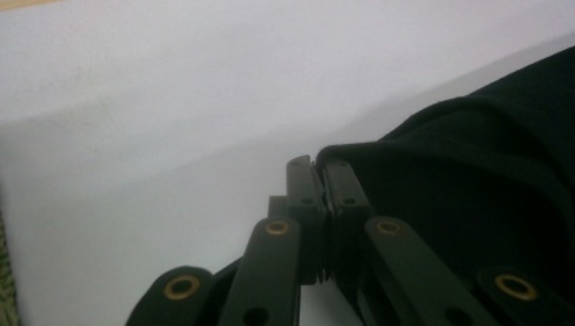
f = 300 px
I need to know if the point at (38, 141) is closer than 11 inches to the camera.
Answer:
Yes.
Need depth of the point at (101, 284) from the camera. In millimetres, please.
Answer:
Approx. 114 millimetres.
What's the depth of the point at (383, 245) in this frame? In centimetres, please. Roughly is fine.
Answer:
Approx. 7 centimetres.
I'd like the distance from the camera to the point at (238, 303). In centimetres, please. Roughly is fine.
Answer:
Approx. 5 centimetres.
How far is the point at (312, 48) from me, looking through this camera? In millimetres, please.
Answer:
Approx. 177 millimetres.
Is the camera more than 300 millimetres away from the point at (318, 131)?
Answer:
No.
